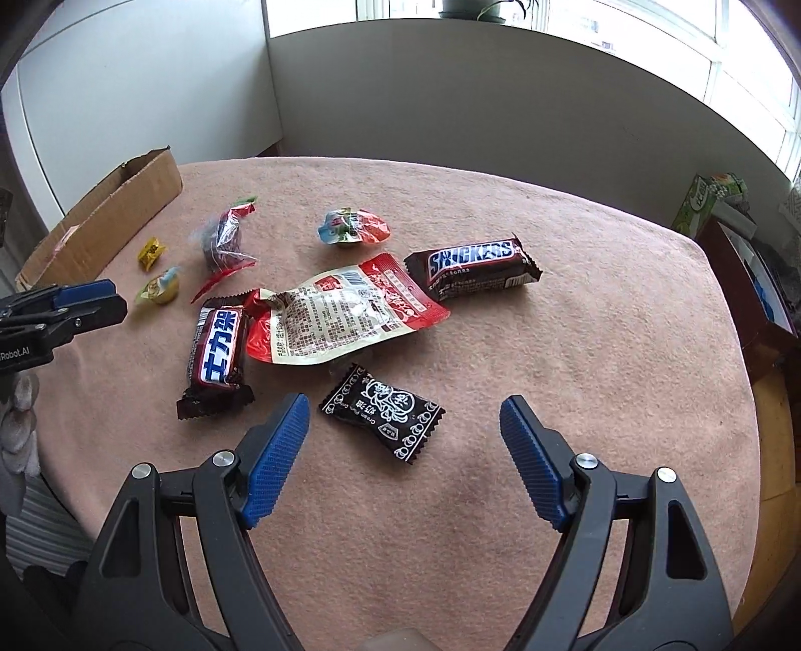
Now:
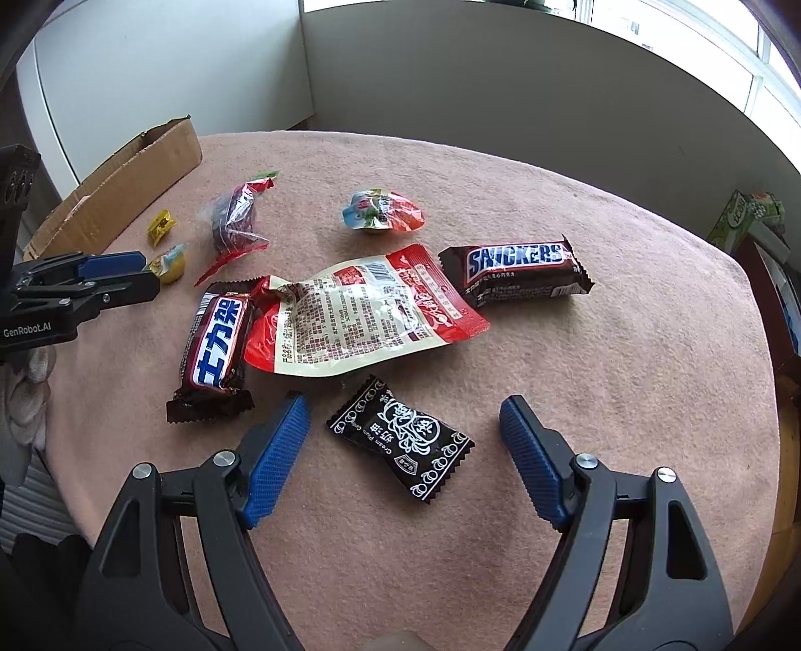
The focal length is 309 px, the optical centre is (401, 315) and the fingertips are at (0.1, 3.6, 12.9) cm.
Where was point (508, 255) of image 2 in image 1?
[463, 255]
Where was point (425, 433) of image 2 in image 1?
[402, 404]
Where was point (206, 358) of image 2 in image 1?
[211, 359]
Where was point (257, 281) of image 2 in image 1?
[248, 294]
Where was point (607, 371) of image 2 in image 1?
[562, 346]
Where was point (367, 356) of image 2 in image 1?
[348, 346]
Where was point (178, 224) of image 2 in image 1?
[167, 249]
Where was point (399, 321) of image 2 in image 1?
[373, 317]
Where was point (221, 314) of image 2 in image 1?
[220, 323]
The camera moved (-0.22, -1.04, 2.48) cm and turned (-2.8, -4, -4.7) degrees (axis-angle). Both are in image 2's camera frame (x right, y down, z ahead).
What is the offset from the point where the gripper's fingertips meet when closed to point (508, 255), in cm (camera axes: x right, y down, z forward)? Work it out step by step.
Match in image 1: (463, 255)
Lens distortion: too large to triangulate
Estimated depth ≈ 14.5 cm
Right of the camera ≈ 5.3 cm
Down from the camera ≈ -3.0 cm
Offset = (right, down, depth) - fingertips = (5.3, -3.0, 14.5) - (0.1, 3.6, 12.9) = (5.2, -6.6, 1.6) cm
Between the fingers? no
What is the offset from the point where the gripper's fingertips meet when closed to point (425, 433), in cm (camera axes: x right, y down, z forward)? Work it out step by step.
Match in image 1: (402, 404)
Lens distortion: too large to triangulate
Estimated depth ≈ 10.6 cm
Right of the camera ≈ 0.9 cm
Down from the camera ≈ 4.2 cm
Offset = (right, down, depth) - fingertips = (0.9, 4.2, 10.6) - (0.1, 3.6, 12.9) = (0.8, 0.6, -2.3) cm
Between the fingers? yes
